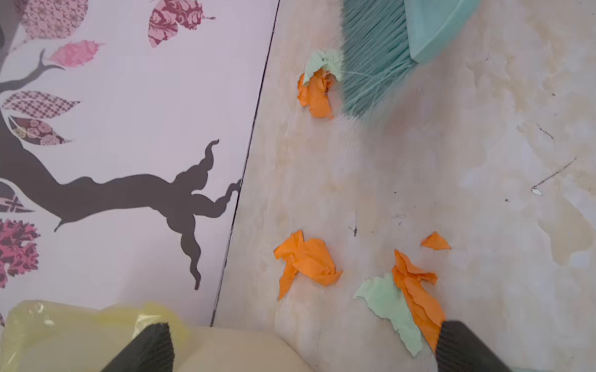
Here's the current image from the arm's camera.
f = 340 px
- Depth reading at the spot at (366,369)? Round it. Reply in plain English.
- It's 34 cm away.
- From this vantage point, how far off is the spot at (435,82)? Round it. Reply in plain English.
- Estimated at 34 cm.
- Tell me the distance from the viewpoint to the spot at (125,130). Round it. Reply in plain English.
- About 57 cm from the camera.
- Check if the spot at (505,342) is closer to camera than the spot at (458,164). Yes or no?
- yes
